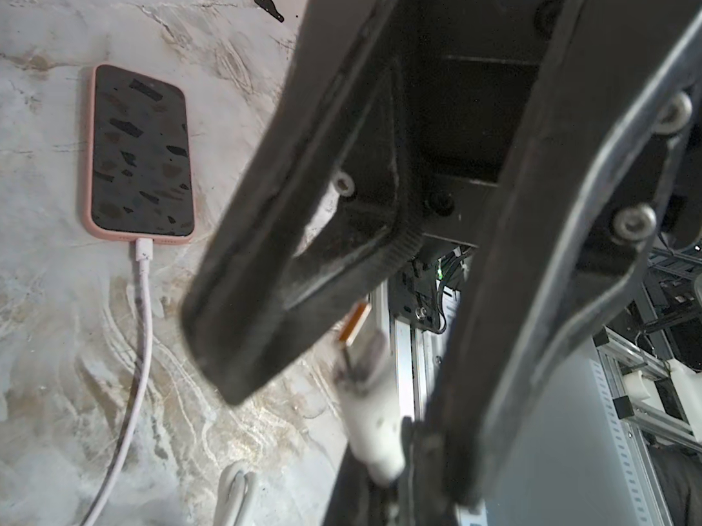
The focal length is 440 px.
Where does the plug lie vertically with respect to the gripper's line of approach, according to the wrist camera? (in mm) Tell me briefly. Estimate: 32 mm up.
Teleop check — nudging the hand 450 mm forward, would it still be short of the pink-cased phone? no
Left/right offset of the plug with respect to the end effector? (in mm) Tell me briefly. 3 mm to the left.
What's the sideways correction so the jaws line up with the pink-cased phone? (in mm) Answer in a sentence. My estimate is 197 mm to the left.
